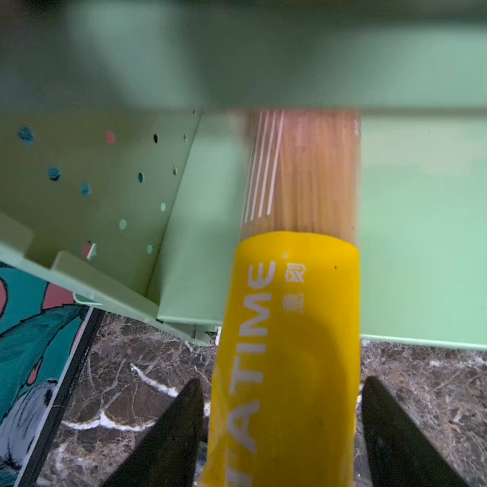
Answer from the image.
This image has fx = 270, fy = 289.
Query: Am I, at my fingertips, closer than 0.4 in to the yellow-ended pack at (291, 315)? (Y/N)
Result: N
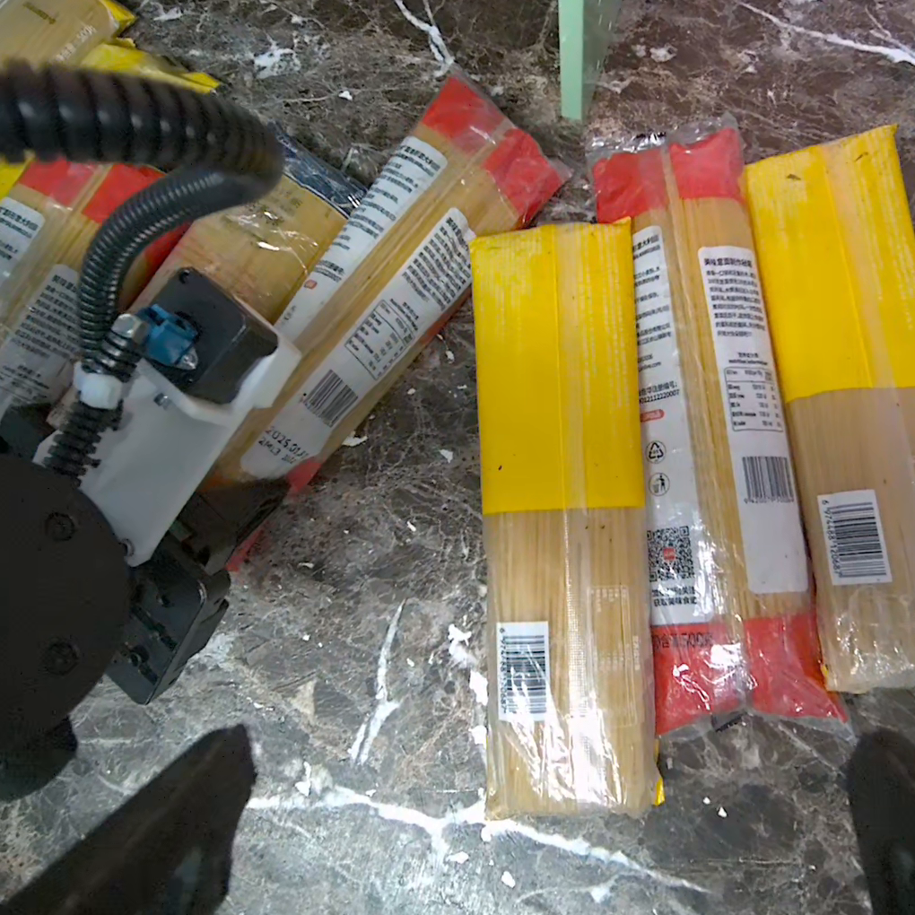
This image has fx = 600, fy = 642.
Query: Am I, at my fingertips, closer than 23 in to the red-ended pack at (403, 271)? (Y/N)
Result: Y
